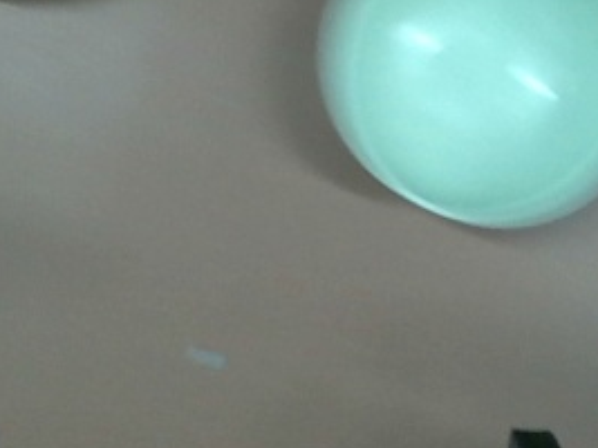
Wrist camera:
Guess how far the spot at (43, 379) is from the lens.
43.4 cm
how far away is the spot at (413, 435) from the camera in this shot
43.5 cm
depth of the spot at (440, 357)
43.3 cm
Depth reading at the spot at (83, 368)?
43.4 cm
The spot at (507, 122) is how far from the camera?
41.3 cm
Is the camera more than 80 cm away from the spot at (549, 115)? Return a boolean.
false
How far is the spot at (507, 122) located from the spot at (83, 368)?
23.8 cm
